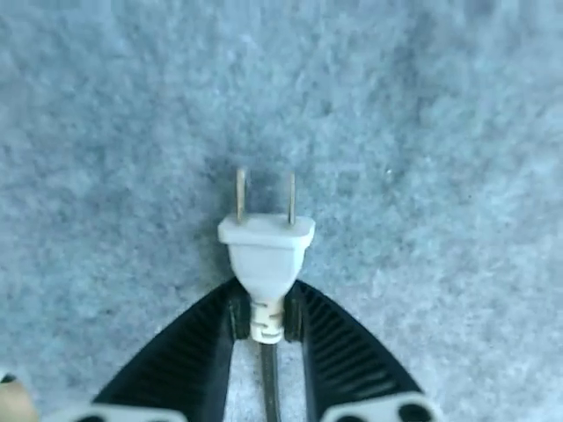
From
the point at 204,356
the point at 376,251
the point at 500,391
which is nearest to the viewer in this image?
the point at 204,356

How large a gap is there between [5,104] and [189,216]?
50 millimetres

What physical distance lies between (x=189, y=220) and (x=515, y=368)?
120 mm

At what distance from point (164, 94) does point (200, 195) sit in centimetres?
2.7

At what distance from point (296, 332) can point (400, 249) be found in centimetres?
3.8

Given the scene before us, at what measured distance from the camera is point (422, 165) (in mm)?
105

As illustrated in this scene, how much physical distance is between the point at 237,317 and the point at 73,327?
5.3 centimetres

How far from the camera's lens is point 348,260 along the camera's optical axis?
116 millimetres

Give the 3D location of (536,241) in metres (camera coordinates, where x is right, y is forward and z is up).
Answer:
(0.071, 0.116, -0.009)

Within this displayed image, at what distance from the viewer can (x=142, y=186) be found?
0.343 ft

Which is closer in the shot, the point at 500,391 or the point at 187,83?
the point at 187,83

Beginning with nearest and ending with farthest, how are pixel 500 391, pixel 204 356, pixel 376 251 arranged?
pixel 204 356 < pixel 376 251 < pixel 500 391

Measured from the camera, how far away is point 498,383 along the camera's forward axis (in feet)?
0.456

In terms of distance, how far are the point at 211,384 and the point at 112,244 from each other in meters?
0.050

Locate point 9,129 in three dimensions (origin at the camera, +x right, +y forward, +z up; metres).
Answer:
(-0.069, 0.097, 0.020)

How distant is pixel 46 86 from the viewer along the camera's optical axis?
3.68 inches

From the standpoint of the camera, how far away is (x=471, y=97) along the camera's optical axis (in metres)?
0.098

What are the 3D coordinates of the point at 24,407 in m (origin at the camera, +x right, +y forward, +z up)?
(-0.083, 0.122, -0.061)

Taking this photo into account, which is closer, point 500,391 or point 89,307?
point 89,307

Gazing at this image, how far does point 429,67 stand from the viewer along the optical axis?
9.5cm

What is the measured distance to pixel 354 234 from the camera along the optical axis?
4.42 inches

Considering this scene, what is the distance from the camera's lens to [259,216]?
0.106 metres

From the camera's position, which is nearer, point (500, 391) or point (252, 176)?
point (252, 176)
